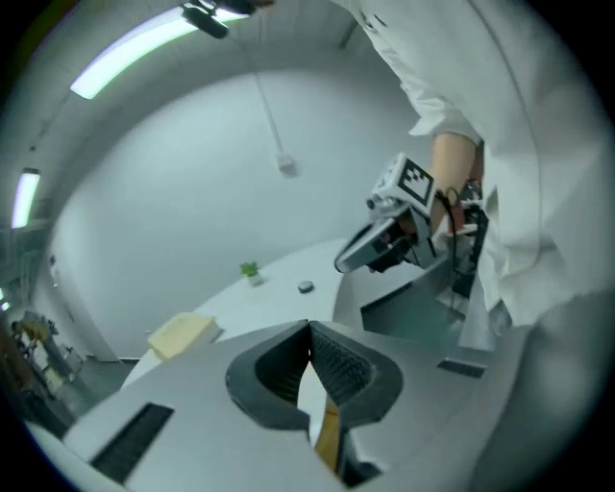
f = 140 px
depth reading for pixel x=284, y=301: 0.422 m
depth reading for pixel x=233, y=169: 0.841 m
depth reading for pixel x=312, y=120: 0.877 m
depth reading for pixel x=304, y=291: 0.431 m
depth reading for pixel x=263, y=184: 0.902 m
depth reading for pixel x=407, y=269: 1.196 m
